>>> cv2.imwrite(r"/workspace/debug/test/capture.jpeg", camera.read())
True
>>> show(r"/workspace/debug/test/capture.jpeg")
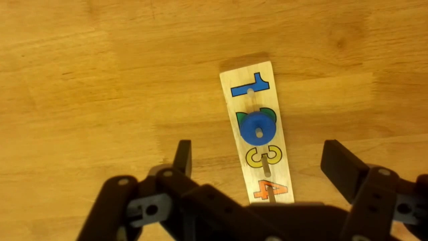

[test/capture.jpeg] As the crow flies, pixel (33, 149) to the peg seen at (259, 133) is 281 millimeters.
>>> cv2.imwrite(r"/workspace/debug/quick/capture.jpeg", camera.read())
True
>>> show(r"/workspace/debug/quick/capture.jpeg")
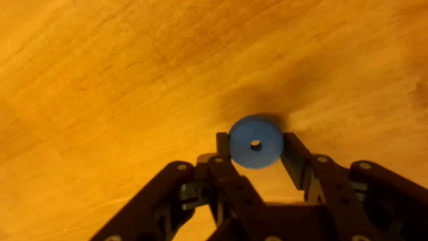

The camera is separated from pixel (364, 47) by 146 millimeters.
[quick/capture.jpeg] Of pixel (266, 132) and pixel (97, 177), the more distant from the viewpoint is pixel (97, 177).
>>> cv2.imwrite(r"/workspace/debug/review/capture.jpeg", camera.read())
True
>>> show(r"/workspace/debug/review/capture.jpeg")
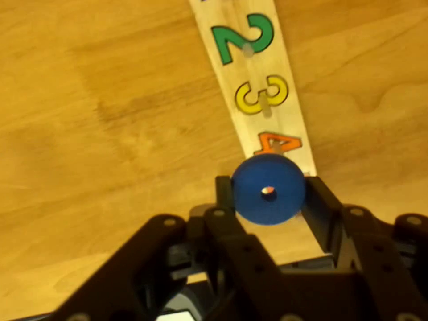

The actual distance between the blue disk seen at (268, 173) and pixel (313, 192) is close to 23 millimeters.
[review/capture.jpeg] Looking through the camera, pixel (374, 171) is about 297 millimeters away.
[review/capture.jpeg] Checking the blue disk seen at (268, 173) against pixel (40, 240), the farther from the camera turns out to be pixel (40, 240).
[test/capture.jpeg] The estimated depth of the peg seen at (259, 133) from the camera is 258 millimeters.
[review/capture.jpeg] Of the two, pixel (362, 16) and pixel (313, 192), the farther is pixel (362, 16).
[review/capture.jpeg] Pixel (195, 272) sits 119 millimeters from the camera.
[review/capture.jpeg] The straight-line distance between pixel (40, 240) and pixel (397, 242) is 341 millimeters.
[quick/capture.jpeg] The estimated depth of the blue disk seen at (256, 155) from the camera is 161 millimeters.
